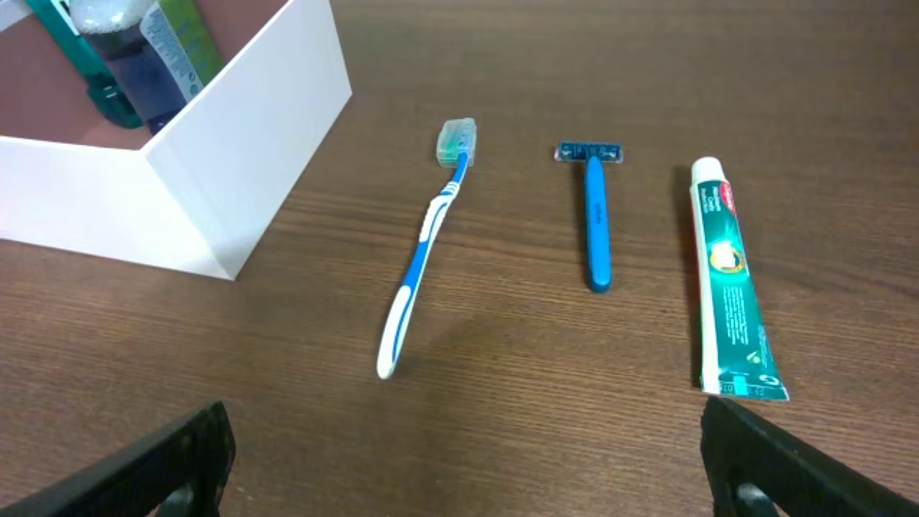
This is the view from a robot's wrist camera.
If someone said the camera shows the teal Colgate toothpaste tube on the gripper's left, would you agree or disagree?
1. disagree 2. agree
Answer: 1
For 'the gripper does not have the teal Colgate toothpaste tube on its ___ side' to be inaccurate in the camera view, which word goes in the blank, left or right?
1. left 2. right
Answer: 2
